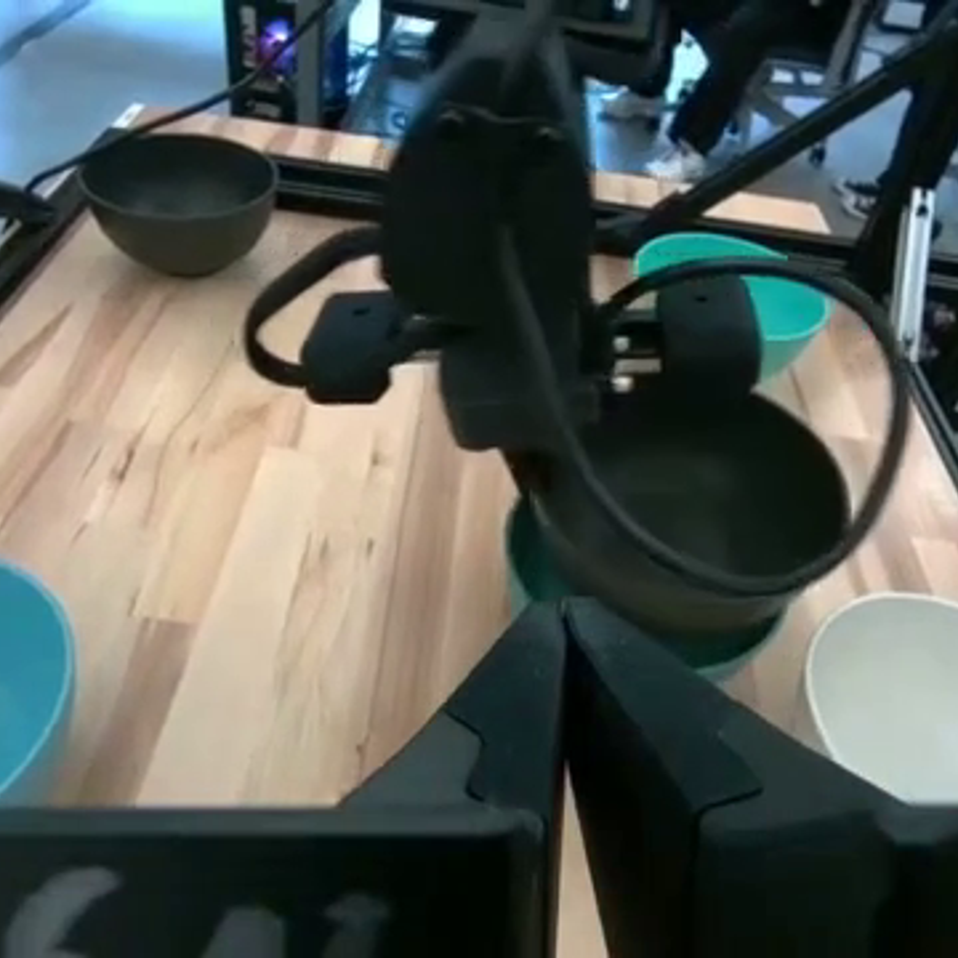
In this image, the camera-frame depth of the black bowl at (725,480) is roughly 40.6 cm.
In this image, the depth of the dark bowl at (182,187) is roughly 73.1 cm.
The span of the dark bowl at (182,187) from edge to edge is 13.1 cm.
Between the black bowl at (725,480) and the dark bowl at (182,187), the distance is 55.2 cm.
